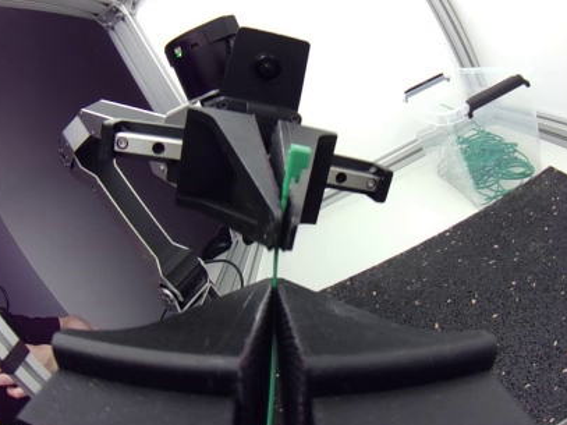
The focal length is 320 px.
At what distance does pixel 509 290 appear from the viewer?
10.83 inches

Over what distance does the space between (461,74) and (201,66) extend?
577 millimetres

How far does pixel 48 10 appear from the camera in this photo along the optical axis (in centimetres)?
44.5

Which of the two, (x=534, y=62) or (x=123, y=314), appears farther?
(x=123, y=314)

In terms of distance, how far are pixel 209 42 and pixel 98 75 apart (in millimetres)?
2560

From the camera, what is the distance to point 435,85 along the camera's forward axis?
58.2cm

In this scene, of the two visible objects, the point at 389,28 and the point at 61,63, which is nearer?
the point at 389,28

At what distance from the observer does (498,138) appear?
39.1cm

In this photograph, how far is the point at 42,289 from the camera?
114.2cm

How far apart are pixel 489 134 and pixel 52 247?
172.9cm

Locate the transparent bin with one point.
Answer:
[479,126]

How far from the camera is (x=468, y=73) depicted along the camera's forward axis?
510mm

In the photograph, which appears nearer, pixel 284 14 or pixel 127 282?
pixel 284 14

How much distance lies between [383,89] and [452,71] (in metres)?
0.192

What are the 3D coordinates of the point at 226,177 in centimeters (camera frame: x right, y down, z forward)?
(-2.8, -1.7, 15.6)

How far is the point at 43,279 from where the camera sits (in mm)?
1158

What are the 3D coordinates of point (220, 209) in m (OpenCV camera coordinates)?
(-0.030, -0.001, 0.150)

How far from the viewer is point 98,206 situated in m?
1.692
